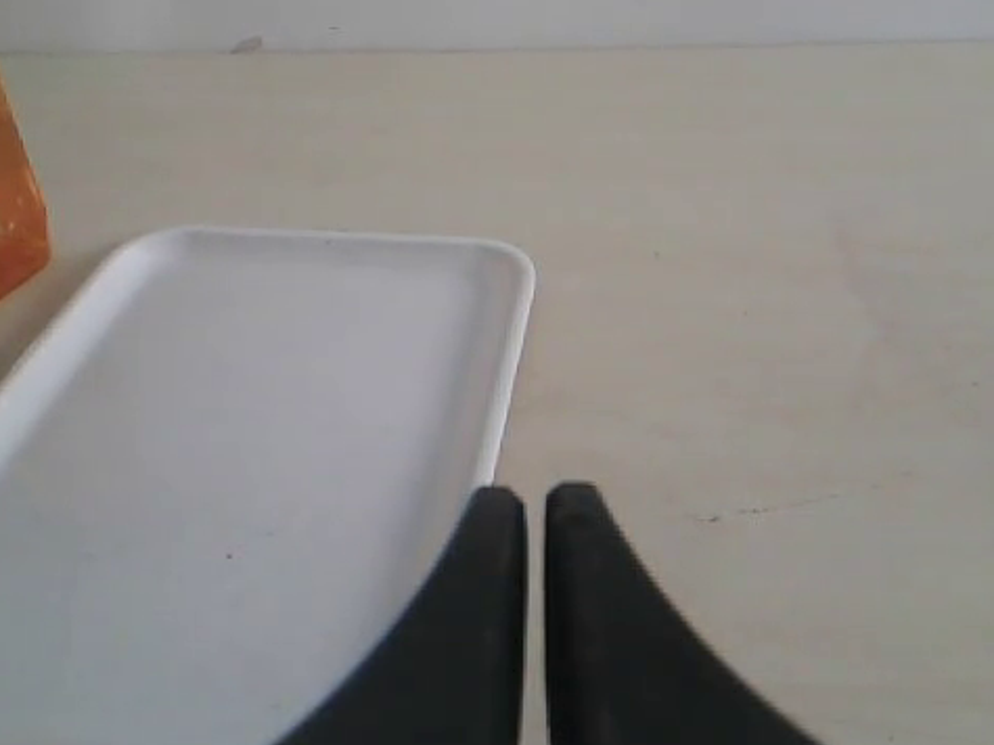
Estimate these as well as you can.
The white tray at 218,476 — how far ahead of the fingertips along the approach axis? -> about 23.0 centimetres
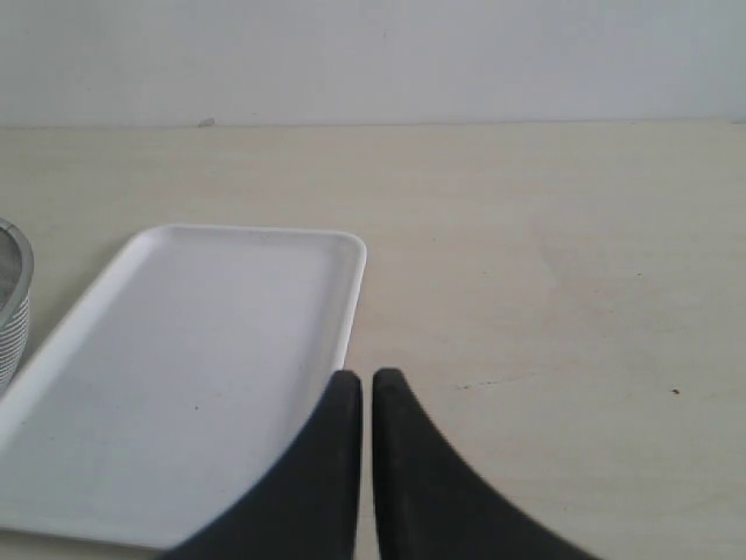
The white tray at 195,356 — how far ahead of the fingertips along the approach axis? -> about 23.6 centimetres
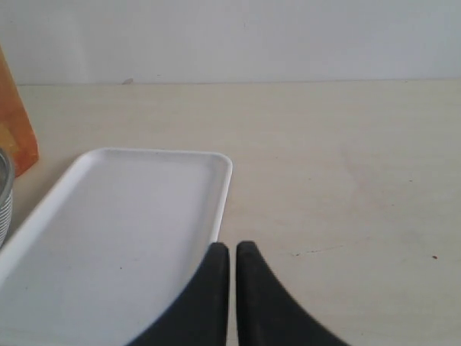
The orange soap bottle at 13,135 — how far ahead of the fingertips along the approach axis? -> about 32.3 centimetres
